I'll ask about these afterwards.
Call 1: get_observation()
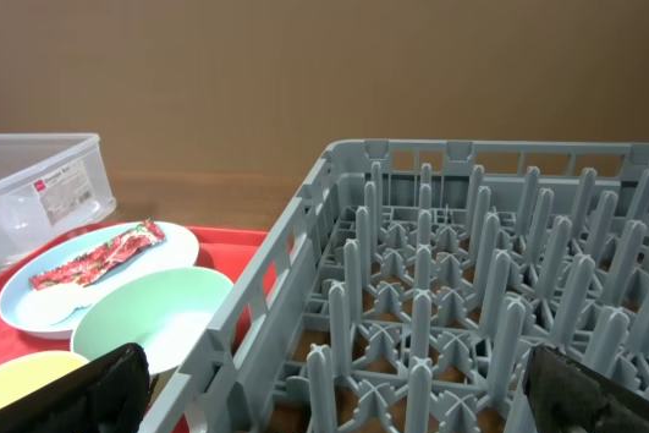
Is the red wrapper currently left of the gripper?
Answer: yes
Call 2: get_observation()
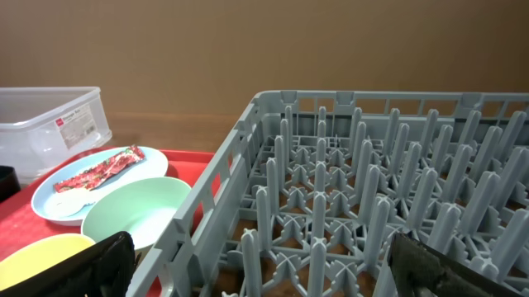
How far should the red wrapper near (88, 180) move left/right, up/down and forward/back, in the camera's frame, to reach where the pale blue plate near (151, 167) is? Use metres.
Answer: right: 0.085 m, then up: 0.017 m, then forward: 0.031 m
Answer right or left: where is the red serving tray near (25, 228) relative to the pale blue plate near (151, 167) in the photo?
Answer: left
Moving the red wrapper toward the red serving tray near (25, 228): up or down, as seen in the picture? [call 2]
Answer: down
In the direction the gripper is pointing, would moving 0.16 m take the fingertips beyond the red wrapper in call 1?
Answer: no
